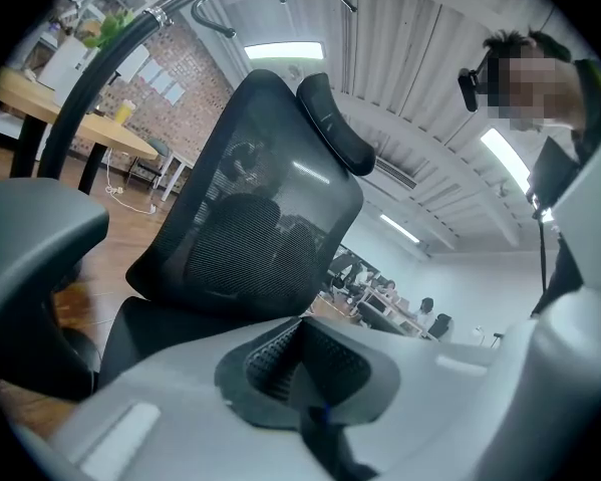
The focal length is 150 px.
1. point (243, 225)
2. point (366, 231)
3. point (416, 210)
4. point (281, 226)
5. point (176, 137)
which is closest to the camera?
point (243, 225)

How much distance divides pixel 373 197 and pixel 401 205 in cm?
72.1

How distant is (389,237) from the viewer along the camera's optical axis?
3.932 m

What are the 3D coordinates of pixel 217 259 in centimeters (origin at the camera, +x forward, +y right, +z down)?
(25.7, -15.4, 3.6)

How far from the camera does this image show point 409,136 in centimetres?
155.4

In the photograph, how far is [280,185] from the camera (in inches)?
12.16

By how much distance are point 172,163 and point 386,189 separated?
412.0 centimetres

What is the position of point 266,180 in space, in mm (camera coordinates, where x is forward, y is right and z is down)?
(285, -68, -120)

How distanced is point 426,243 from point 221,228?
15.945 feet

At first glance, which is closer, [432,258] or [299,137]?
[299,137]

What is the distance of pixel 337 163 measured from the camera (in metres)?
0.420

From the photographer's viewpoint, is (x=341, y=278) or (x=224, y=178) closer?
(x=224, y=178)

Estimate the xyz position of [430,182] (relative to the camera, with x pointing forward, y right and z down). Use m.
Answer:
(2.109, 2.319, -1.023)

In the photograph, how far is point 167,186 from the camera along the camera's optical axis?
216.2 centimetres

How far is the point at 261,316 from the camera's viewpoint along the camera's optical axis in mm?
397

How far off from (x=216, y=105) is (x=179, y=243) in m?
3.378

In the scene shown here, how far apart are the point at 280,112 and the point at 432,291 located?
4.237 metres

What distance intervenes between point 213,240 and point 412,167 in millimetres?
3110

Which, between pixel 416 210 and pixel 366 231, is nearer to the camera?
pixel 416 210

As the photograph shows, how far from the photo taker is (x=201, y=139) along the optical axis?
221.1 centimetres

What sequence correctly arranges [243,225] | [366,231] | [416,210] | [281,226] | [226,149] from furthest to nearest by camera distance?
[366,231], [416,210], [281,226], [243,225], [226,149]

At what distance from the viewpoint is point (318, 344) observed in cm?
8.4

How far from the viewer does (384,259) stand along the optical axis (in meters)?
3.970
